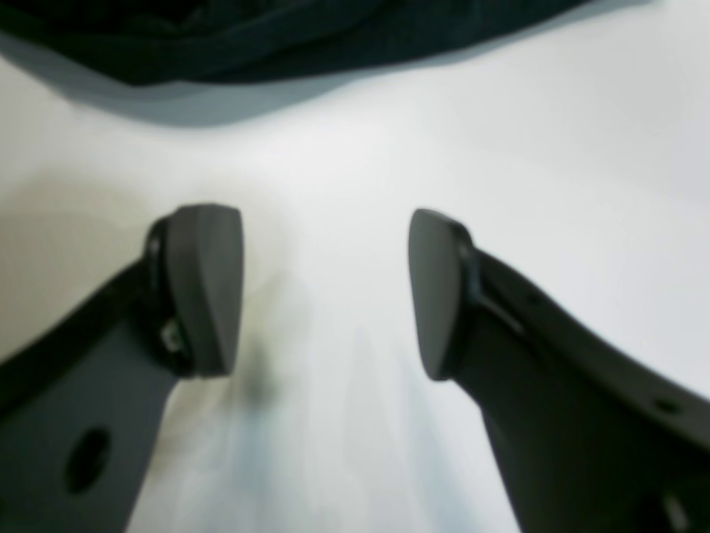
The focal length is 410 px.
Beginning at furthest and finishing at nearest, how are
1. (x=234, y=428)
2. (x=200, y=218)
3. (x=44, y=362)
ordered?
(x=234, y=428), (x=200, y=218), (x=44, y=362)

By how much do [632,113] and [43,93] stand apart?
0.246 metres

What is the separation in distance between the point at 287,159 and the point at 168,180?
0.153 ft

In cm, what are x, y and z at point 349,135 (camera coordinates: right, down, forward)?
(-0.3, -5.3, 16.5)

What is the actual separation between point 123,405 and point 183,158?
0.109 m

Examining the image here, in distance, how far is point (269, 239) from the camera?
15.3cm

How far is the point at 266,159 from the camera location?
0.158 meters

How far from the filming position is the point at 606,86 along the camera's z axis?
186 millimetres

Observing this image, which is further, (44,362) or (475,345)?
(475,345)

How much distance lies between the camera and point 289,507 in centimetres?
14.0

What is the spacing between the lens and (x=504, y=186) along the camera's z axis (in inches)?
6.72

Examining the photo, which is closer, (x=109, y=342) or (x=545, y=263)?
(x=109, y=342)

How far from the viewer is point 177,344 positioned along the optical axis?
0.084m

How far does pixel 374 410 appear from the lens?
5.83 inches

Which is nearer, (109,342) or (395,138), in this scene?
(109,342)

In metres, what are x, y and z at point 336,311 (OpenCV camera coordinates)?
(-0.007, 0.017, 0.152)

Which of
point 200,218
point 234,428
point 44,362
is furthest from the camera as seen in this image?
point 234,428

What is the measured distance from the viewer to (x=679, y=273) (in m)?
0.175

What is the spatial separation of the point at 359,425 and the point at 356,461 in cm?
1.2

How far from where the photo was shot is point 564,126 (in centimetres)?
18.0

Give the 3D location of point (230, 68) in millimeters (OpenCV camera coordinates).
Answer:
(-48, -75, 151)

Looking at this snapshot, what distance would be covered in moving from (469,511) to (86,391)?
137 mm

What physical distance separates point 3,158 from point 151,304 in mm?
125
